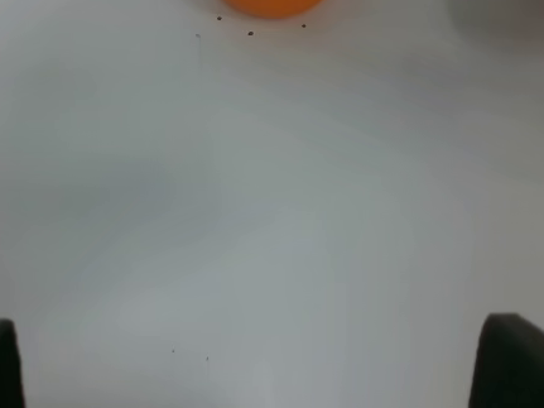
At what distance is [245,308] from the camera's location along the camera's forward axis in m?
0.385

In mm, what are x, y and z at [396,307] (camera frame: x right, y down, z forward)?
(62, 51, 386)

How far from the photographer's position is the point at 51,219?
41.1cm

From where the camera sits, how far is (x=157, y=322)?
38.2cm

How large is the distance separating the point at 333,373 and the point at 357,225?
0.267ft

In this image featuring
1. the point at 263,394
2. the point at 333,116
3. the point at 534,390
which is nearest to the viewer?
the point at 534,390

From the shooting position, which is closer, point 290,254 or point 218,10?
point 290,254

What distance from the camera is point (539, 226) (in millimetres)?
408

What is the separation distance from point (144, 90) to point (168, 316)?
0.476ft

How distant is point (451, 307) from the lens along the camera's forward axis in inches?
15.21

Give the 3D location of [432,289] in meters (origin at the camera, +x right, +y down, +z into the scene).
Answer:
(0.080, 0.043, 0.391)

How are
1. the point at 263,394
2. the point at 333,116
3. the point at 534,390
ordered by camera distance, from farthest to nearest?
the point at 333,116
the point at 263,394
the point at 534,390

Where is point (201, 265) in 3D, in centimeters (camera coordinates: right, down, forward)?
(-3.7, 3.2, 39.7)

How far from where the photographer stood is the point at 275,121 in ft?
1.449

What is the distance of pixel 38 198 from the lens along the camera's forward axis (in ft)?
1.369

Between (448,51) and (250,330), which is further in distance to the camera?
(448,51)

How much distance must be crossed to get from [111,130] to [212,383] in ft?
0.528

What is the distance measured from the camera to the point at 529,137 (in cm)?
43.6

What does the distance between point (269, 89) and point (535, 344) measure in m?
0.355

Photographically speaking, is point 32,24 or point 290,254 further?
point 32,24

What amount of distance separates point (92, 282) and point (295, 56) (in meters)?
0.184

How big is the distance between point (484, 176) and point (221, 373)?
178 millimetres

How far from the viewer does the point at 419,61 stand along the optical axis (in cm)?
46.3
